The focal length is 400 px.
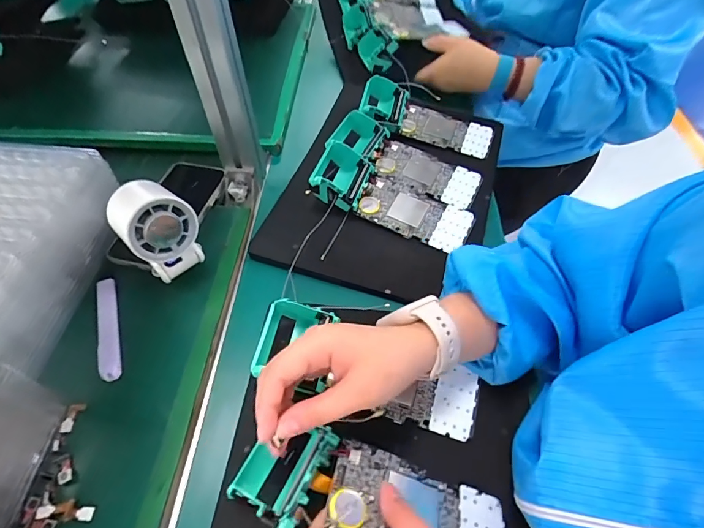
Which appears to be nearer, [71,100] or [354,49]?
[354,49]

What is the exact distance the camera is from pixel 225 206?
1.597 feet

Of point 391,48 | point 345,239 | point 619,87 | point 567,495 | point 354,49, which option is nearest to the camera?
point 567,495

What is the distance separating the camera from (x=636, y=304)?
285 mm

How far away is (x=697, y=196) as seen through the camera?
10.54 inches

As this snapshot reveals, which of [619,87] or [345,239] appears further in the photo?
[619,87]

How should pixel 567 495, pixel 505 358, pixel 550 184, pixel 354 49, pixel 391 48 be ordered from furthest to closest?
pixel 550 184 → pixel 354 49 → pixel 391 48 → pixel 505 358 → pixel 567 495

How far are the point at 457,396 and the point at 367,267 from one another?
0.157 m

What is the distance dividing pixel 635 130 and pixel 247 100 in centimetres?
54.4

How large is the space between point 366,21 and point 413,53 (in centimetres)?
10.8

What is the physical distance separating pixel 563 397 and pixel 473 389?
0.284 ft

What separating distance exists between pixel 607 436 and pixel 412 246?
254mm

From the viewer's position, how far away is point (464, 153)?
0.548 m

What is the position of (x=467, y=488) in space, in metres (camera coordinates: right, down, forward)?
(0.087, 0.170, 0.304)

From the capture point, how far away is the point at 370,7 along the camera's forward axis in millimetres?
641

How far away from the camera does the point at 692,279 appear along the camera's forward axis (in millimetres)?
235

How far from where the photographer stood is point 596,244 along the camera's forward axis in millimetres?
308

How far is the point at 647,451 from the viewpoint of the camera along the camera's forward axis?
0.234 meters

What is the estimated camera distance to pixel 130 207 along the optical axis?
36.2cm

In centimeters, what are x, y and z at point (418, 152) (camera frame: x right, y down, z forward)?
(8.6, -14.6, 52.5)

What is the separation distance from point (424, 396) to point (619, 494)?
148 mm

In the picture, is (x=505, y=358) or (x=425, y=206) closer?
(x=505, y=358)

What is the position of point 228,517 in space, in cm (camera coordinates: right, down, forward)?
(-9.1, 18.7, 29.7)
